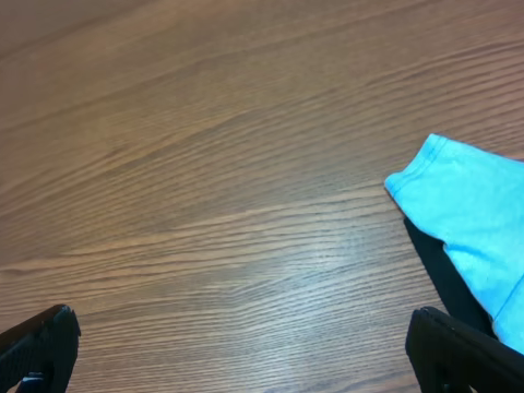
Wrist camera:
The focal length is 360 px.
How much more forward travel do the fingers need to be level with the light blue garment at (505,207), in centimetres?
19.2 cm.
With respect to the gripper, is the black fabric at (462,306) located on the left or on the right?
Right.
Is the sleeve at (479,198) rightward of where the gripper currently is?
Yes.
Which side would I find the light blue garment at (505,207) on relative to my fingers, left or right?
Right.
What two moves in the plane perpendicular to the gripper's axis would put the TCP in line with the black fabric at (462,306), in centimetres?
Right by 17.6 cm and down by 12.7 cm.
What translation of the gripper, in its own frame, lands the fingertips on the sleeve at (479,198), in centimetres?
Right by 20.2 cm, down by 5.7 cm and forward by 20.3 cm.
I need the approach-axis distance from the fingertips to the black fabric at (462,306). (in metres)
0.149 m.
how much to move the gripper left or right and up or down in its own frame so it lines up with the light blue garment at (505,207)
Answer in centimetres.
Right by 21.8 cm and down by 6.0 cm.
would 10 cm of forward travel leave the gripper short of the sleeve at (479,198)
Yes.
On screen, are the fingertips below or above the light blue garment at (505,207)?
Below.
